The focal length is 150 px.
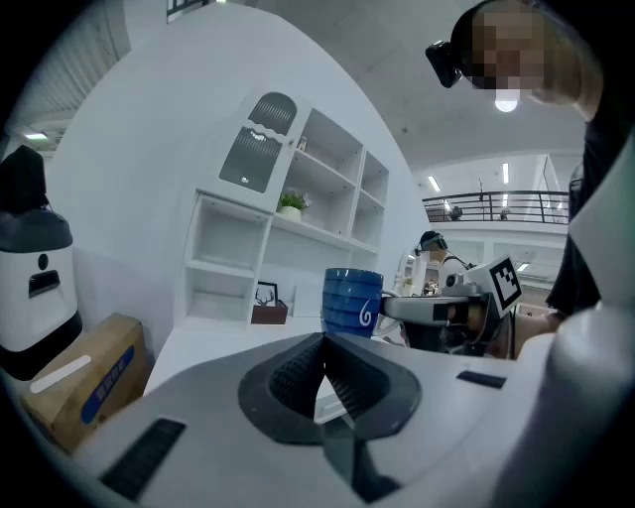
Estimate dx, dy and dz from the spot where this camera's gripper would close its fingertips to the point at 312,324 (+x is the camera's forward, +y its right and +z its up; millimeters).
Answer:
(707, -48, -351)

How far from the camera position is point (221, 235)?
66.9 centimetres

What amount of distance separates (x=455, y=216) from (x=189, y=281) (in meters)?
5.68

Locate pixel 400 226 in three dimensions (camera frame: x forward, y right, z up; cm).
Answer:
(150.6, 88.9, 31.1)

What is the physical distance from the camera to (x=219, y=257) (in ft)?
2.20

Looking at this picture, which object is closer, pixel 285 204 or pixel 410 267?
pixel 285 204

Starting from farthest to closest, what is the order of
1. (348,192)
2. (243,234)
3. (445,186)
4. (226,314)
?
(445,186) > (348,192) > (243,234) > (226,314)

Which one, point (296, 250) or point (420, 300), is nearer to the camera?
point (420, 300)

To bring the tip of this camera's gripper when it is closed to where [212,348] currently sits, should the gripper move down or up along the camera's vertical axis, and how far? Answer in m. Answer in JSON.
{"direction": "down", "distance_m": 0.261}

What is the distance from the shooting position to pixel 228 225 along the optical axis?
683 mm

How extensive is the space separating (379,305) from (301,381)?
130 mm

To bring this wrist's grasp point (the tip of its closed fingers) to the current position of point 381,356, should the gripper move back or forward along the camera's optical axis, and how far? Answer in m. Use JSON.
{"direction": "back", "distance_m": 0.042}

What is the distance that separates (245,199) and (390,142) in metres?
1.76

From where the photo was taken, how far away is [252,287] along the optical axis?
55.7cm

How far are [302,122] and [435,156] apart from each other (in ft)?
18.24

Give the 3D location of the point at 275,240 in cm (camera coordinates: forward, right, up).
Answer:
(83.7, -25.1, 8.3)

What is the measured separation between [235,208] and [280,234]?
347mm

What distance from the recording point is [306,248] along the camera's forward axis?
947 mm

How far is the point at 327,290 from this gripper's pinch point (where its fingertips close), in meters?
0.07

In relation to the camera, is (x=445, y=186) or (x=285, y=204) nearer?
(x=285, y=204)

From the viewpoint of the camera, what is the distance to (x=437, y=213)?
3.95 meters

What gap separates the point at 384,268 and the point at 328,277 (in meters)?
1.36

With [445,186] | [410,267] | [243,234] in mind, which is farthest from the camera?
[445,186]

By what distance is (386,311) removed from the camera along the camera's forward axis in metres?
0.17

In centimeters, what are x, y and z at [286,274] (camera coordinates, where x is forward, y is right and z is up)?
(88.7, -19.8, -11.7)

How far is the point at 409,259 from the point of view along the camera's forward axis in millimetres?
1695

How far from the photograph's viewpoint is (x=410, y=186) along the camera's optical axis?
64.46 inches
